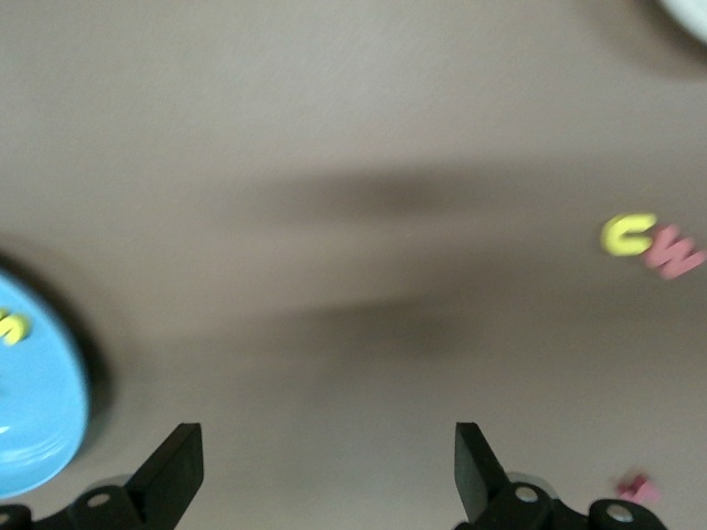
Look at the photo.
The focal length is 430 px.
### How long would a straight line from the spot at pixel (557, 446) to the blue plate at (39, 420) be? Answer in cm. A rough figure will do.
38 cm

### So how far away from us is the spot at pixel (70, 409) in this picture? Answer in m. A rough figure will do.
0.30 m

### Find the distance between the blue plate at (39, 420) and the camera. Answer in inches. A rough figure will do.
12 in

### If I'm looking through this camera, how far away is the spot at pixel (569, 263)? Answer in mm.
272 mm

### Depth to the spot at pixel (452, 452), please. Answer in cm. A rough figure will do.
33 cm

